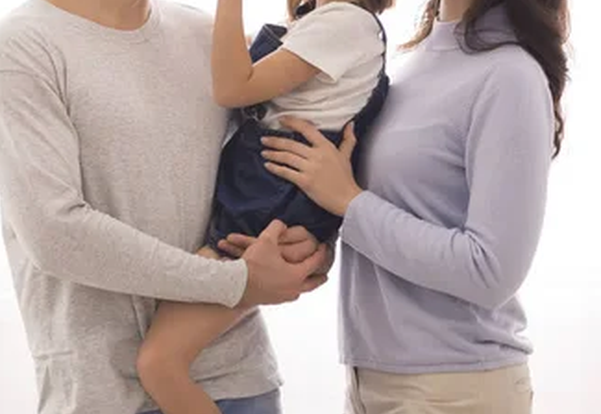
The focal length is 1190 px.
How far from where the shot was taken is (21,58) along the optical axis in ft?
5.70

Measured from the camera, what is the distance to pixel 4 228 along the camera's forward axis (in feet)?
6.25

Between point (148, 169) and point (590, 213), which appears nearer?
point (148, 169)

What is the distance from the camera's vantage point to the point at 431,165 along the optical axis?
1819mm

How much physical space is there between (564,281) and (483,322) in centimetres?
76

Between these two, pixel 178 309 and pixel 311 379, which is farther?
pixel 311 379

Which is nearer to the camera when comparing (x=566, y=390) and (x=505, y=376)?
(x=505, y=376)

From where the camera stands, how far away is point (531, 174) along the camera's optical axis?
5.69 feet

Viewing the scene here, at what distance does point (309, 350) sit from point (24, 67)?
1.07 m

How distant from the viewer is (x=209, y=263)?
1.78m

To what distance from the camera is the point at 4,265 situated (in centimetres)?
255

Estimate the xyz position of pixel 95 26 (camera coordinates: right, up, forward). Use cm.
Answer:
(-32, 28, 185)

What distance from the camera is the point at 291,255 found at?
1.88 m

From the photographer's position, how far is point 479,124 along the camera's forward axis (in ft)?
5.76

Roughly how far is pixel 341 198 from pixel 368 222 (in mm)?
63

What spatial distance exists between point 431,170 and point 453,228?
0.31 ft

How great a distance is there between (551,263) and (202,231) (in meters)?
0.95

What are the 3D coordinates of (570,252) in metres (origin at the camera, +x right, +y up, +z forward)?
(0.57, -0.09, 2.53)

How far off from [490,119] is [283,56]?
34 cm

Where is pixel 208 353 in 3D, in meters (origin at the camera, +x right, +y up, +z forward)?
(-0.15, -0.23, 1.91)

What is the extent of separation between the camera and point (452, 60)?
1870 millimetres
